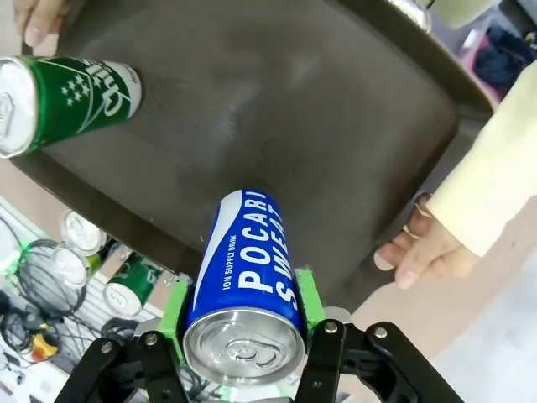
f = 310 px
If the frame were rotated by one half-turn, where would the blue aluminium Pocari Sweat can at 243,340 sit relative to the green can at 127,291, left or right?
Left
To shift a zoomed-in viewing window from the blue aluminium Pocari Sweat can at 243,340 over to the green can at 127,291, would the window move right or left?
Left
Would `dist(the green can at 127,291) < dist(the blue aluminium Pocari Sweat can at 243,340)` evaluate to true, with dist measured from the camera?
No
